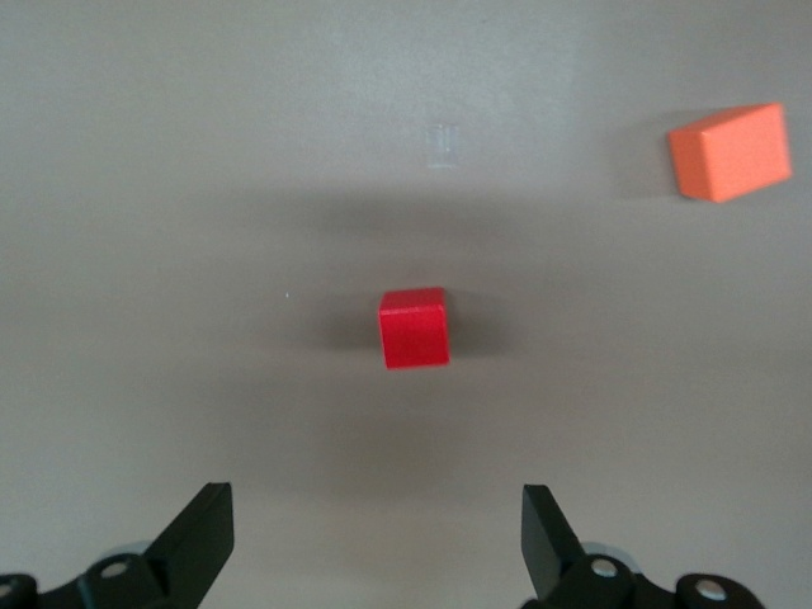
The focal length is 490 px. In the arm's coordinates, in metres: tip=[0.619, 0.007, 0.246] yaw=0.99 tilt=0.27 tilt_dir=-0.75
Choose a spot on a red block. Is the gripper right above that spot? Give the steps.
Red block: pixel (410, 314)
Spot straight below the gripper: (410, 277)
Error right in the image ~ 0.002 m
Error up in the image ~ -0.014 m
Image right, in the arm's axes = (cos(yaw), sin(yaw)) = (cos(0.99), sin(0.99)) = (0.549, 0.836)
Image up, in the arm's axes = (-sin(yaw), cos(yaw)) = (-0.836, 0.549)
Move = error right * image right + error up * image up = 0.002 * (0.549, 0.836) + (-0.014) * (-0.836, 0.549) = (0.013, -0.006) m
Target = tip + move = (0.619, 0.007) + (0.013, -0.006) = (0.632, 0.001) m
Distance to move = sqrt(0.013**2 + (-0.006)**2) = 0.014 m
Lined up (within 0.02 m)? 0.014 < 0.02, so yes
